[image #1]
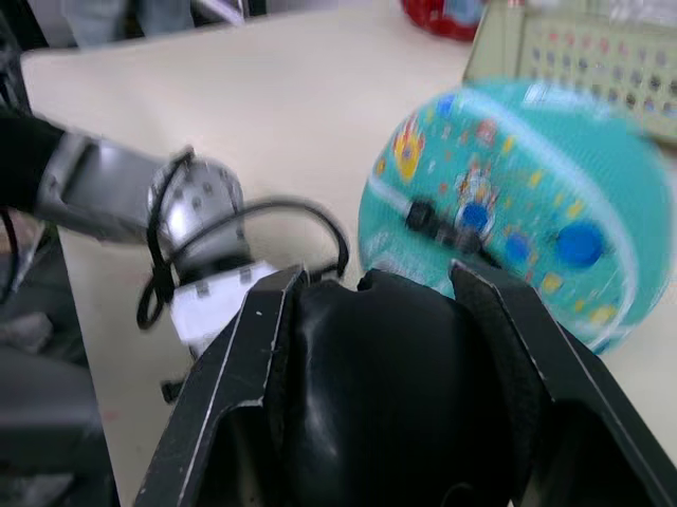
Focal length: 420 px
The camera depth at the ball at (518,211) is 19.1 cm.
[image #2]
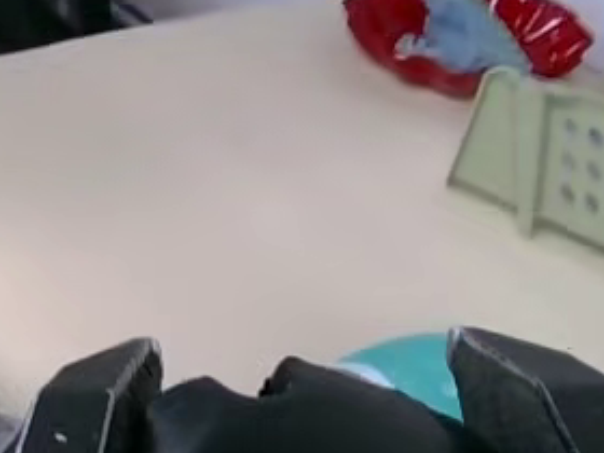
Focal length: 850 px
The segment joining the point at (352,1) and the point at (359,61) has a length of 6.6 cm.
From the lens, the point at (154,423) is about 8.2 cm away.
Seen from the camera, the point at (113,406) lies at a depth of 7.7 cm.
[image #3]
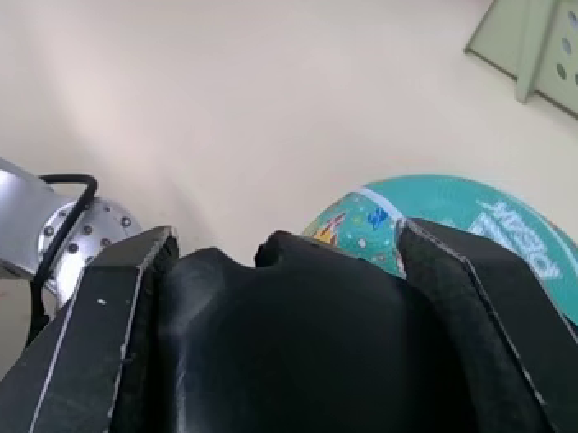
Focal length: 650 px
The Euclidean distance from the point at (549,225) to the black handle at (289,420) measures 25.3 cm.
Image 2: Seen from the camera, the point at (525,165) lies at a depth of 61.9 cm.
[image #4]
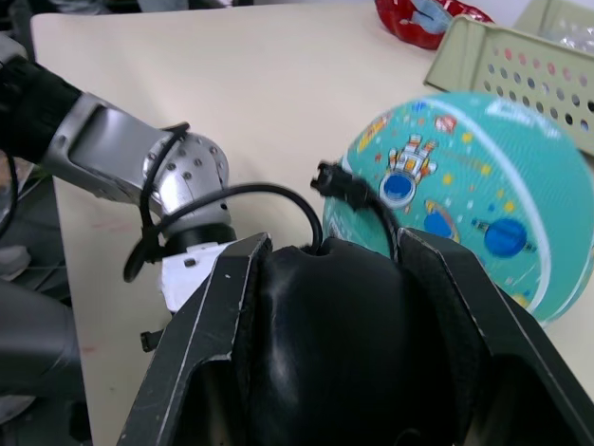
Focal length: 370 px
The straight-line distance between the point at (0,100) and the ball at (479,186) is 28.0 cm.
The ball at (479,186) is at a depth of 18.7 cm.
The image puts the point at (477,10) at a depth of 72.1 cm.
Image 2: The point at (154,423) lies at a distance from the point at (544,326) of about 50.1 cm.
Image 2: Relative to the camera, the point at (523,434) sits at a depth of 8.0 cm.
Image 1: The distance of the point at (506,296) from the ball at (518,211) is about 13.4 cm.
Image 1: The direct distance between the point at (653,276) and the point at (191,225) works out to 24.7 cm.
